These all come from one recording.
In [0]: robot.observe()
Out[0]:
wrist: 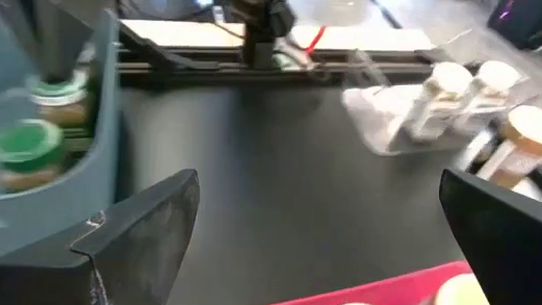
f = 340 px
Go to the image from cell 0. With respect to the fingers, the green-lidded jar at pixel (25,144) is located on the left.
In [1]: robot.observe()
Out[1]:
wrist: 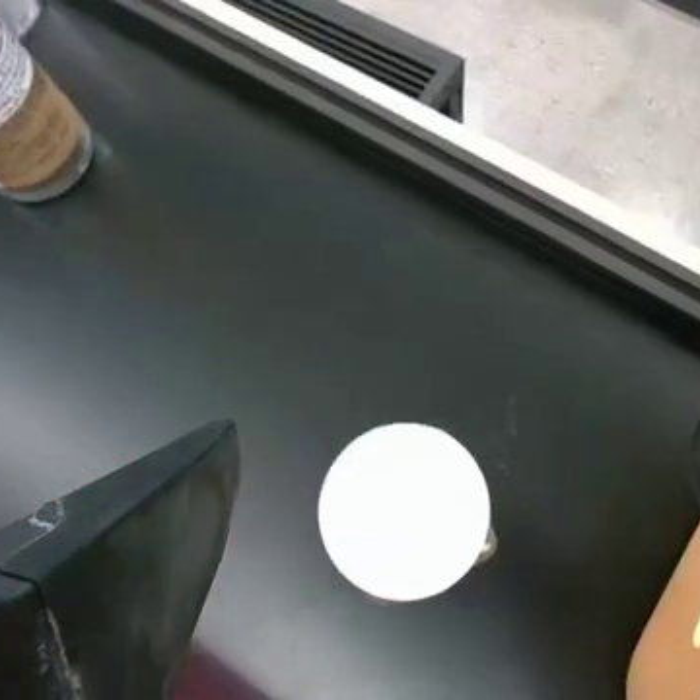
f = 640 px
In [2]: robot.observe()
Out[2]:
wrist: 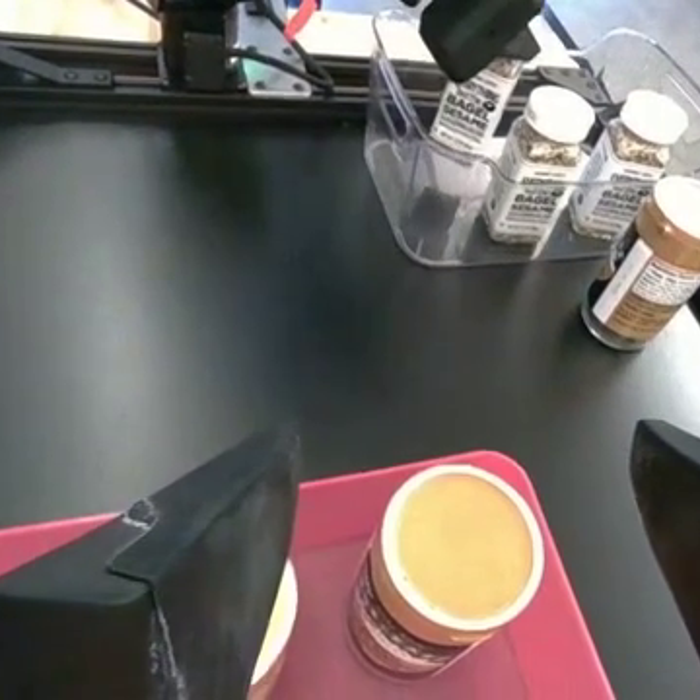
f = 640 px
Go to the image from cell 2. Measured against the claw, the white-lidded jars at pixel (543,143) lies right.
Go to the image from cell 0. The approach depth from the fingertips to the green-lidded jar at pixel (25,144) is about 13.7 centimeters.
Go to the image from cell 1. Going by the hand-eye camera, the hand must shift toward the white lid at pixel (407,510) down.
